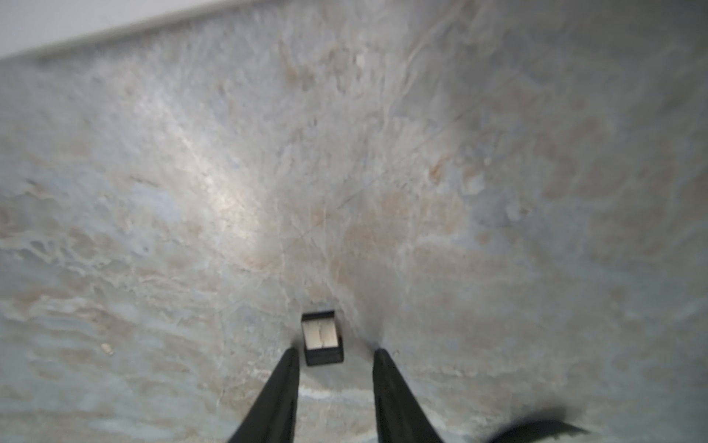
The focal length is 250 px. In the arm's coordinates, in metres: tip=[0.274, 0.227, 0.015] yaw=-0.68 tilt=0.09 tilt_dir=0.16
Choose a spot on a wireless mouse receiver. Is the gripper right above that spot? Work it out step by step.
Wireless mouse receiver: at (321, 338)
Where the gripper would land: (340, 363)
Offset right in the picture ≈ -0.007 m
Offset up in the picture ≈ 0.011 m
Picture right, in the arm's axes = (cos(yaw), sin(yaw)) = (cos(-0.68), sin(-0.68)) = (0.778, -0.629)
Picture up, in the arm's axes = (-sin(yaw), cos(yaw)) = (0.629, 0.778)
Move = offset right · picture right + offset up · picture up = -0.007 · (0.778, -0.629) + 0.011 · (0.629, 0.778) = (0.001, 0.013) m
Goal = tip + move = (0.274, 0.227) + (0.001, 0.013) = (0.275, 0.240) m
Distance to move = √(0.001² + 0.013²) = 0.013 m
Lined up (within 0.02 m)? 0.013 < 0.02, so yes
